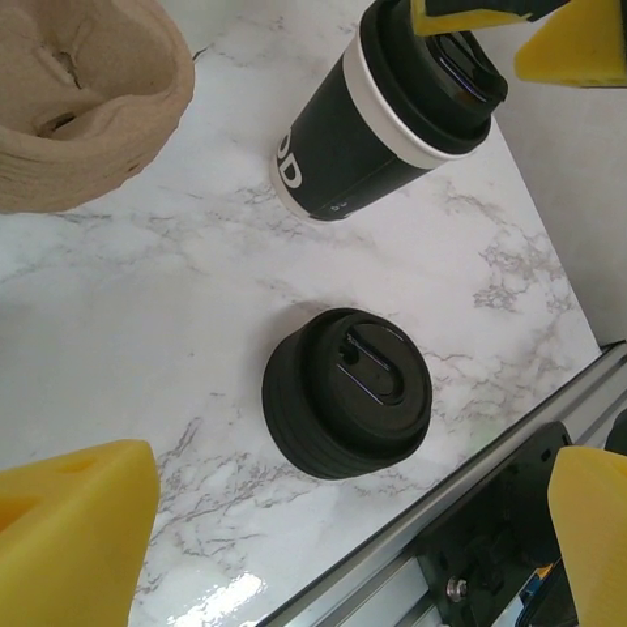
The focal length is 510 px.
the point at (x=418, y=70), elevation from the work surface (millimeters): 126
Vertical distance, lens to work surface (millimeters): 241
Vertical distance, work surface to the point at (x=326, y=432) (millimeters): 39
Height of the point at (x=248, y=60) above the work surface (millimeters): 0
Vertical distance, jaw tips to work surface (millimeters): 163
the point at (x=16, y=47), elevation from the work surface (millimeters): 42
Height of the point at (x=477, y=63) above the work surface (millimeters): 133
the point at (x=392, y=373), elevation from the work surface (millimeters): 46
